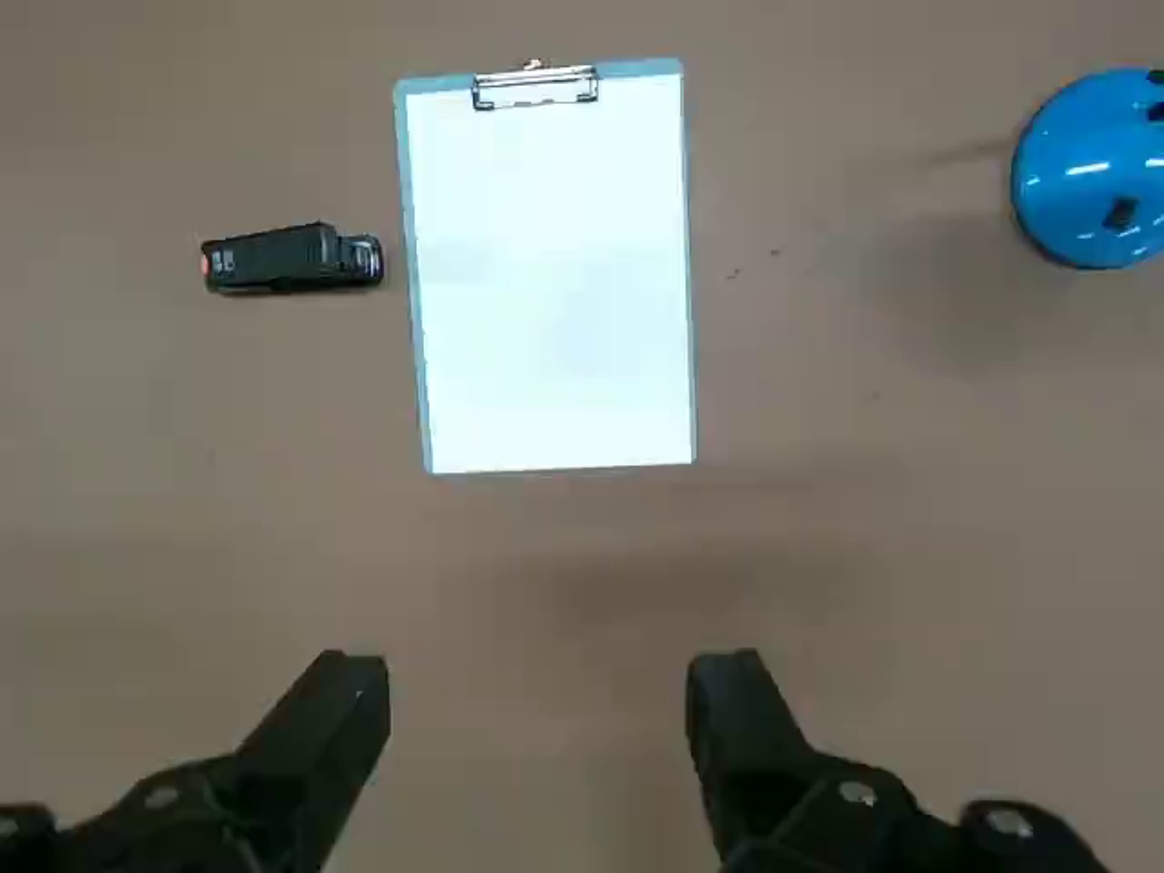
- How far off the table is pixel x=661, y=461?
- approx. 0.0 centimeters
